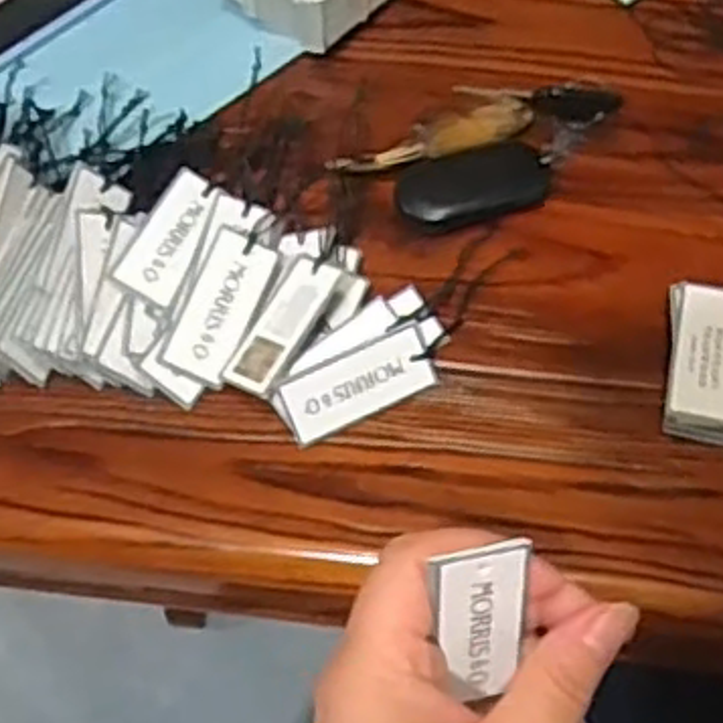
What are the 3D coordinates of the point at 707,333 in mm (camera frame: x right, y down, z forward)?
(128, -11, 412)

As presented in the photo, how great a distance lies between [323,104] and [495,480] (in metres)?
0.205

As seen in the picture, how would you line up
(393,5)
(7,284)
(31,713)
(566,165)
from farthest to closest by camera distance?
1. (31,713)
2. (393,5)
3. (566,165)
4. (7,284)

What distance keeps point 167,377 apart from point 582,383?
0.516 ft

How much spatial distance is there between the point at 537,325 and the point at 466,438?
57 millimetres

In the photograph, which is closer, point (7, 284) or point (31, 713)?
point (7, 284)

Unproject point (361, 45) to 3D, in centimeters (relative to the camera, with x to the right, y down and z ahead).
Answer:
(0.0, -14.9, 53.6)

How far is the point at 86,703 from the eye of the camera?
113.6cm

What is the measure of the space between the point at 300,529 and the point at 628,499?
118 mm

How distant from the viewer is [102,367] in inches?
16.83

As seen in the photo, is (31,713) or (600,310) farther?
(31,713)

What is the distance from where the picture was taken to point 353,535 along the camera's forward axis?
404 mm

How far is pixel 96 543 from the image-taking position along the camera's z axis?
0.412 m

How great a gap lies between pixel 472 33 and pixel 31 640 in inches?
34.61

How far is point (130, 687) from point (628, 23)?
0.853m

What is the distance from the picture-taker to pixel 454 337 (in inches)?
17.20

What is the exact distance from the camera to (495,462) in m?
0.412

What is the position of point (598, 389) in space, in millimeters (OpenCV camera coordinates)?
(90, 11, 423)

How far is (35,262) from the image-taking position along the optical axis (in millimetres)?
439

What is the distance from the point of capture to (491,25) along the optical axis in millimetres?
542

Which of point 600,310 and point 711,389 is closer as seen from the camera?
point 711,389

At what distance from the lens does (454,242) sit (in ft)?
1.520

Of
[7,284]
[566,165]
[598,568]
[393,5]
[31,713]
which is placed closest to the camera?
[598,568]
